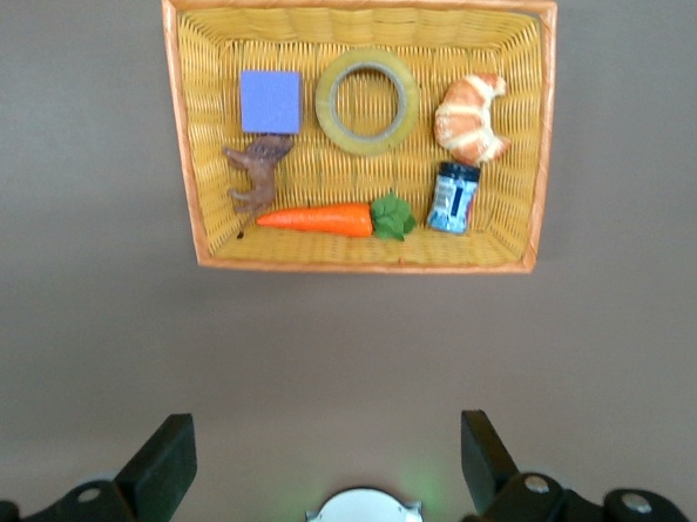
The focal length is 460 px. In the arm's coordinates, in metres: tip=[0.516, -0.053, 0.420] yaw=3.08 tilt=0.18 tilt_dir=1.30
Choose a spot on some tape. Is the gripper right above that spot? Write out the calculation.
Tape: at (360, 59)
Where the gripper would land: (359, 207)
Offset right in the picture ~ 0.004 m
Offset up in the picture ~ 0.164 m
Picture right, in the arm's axes = (cos(yaw), sin(yaw)) = (cos(3.08), sin(3.08)) = (-0.998, 0.062)
Picture up, in the arm's axes = (-sin(yaw), cos(yaw)) = (-0.062, -0.998)
Move = offset right * picture right + offset up * picture up = 0.004 * (-0.998, 0.062) + 0.164 * (-0.062, -0.998) = (-0.014, -0.163) m
Target = tip + move = (0.516, -0.053) + (-0.014, -0.163) = (0.502, -0.216) m
Distance to move = sqrt((-0.014)**2 + (-0.163)**2) = 0.164 m
Lined up (within 0.02 m)? 0.164 >= 0.02, so no
